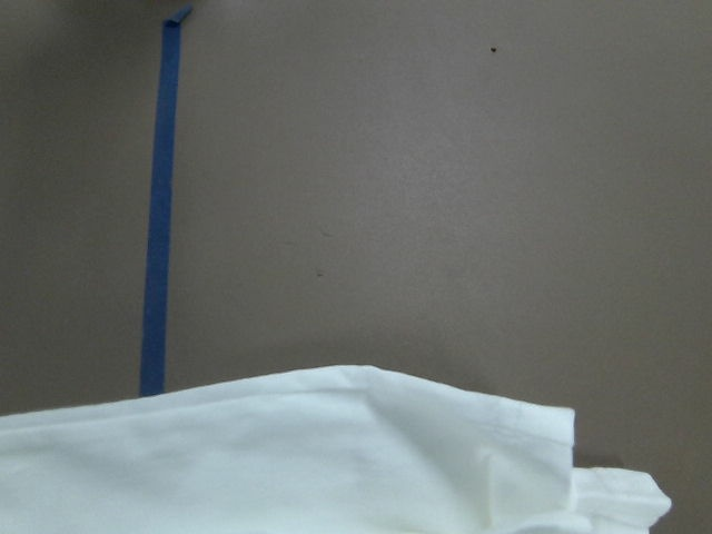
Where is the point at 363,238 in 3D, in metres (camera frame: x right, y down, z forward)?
(0.003, -0.013, 0.253)

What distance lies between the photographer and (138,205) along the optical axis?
251 millimetres

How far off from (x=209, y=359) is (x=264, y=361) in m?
0.023

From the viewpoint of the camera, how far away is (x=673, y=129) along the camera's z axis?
0.968 feet

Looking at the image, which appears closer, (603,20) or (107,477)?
(107,477)

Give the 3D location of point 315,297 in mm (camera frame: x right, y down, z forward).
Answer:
(-20, 15, 239)

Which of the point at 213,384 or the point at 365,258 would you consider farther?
the point at 365,258

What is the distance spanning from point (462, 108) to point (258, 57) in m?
0.119

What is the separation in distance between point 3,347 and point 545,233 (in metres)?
0.256

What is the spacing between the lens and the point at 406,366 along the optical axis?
229mm

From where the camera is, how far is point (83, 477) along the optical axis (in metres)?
0.201

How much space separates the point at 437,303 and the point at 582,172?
11.4 centimetres

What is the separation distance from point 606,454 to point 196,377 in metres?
0.179

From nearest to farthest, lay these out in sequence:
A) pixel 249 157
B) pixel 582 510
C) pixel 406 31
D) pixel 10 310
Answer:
pixel 582 510
pixel 10 310
pixel 249 157
pixel 406 31

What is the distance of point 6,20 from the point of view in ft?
0.947

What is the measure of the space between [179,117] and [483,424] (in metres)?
0.214

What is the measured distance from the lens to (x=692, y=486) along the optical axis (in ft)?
0.715

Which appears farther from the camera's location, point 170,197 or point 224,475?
point 170,197

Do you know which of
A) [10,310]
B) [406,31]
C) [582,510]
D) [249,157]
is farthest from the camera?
[406,31]

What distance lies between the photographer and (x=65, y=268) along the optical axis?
0.235 m

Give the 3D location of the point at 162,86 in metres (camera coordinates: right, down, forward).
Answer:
(-0.106, -0.097, 0.279)

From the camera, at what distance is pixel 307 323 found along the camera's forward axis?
0.234 metres

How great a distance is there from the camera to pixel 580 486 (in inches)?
7.99
